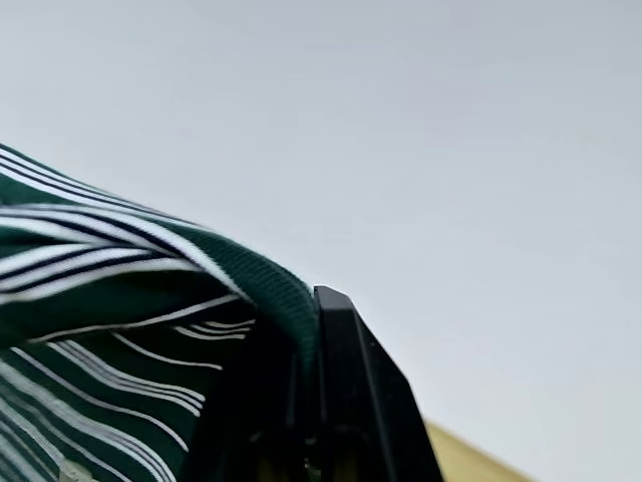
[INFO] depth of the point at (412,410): 5.8 centimetres
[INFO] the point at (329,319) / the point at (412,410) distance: 2.4 centimetres
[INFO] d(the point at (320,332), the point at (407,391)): 2.1 centimetres
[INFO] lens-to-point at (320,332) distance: 6.6 centimetres
